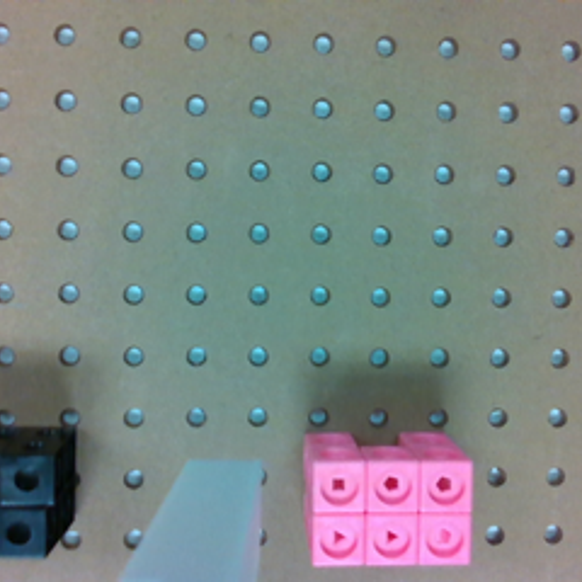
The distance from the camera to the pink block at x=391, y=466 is 10.7 inches.
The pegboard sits 11.8 inches from the camera.
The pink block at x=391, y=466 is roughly 0.7 inches across.
